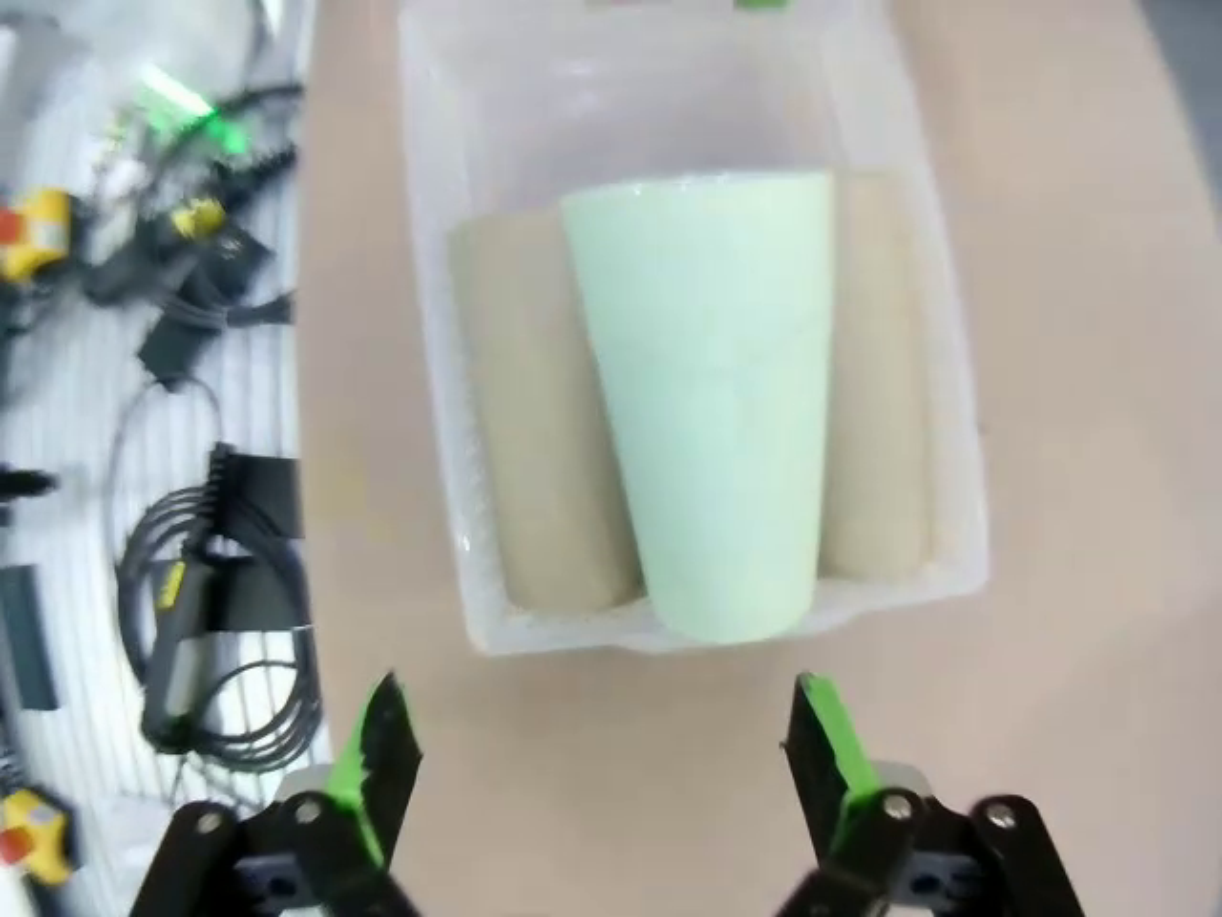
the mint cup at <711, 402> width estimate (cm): 6.8
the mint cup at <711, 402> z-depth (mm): 190
